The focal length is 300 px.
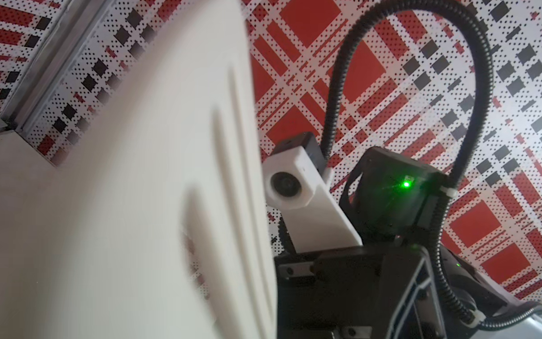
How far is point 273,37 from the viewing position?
50.8 centimetres

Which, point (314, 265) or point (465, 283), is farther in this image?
point (465, 283)

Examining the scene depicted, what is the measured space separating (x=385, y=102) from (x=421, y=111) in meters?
0.06

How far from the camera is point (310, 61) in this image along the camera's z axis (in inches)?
20.35

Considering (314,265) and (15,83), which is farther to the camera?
(15,83)

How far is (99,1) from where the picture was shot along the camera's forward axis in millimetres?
482

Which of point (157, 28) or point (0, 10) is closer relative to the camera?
point (0, 10)

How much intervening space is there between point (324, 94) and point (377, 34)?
4.50 inches

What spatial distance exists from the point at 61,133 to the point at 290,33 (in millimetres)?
453

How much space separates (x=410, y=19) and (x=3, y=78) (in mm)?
645

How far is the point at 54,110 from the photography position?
0.55 m

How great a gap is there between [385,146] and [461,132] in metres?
0.13

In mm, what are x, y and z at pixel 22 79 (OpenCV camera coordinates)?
(-420, -140, 503)

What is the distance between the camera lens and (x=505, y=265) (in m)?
0.62

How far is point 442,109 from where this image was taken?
0.53 metres

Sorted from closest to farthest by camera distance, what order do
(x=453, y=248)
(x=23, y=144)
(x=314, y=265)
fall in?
1. (x=314, y=265)
2. (x=23, y=144)
3. (x=453, y=248)

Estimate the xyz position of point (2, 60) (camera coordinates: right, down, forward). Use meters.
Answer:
(-0.402, -0.150, 0.446)

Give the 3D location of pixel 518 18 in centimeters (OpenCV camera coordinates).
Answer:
(37.7, -21.3, 49.1)

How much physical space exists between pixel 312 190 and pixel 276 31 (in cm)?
38.1

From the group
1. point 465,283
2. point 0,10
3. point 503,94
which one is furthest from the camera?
point 503,94

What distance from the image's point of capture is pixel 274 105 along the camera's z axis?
539 mm

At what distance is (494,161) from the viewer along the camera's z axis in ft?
1.82

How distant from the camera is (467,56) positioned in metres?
0.51
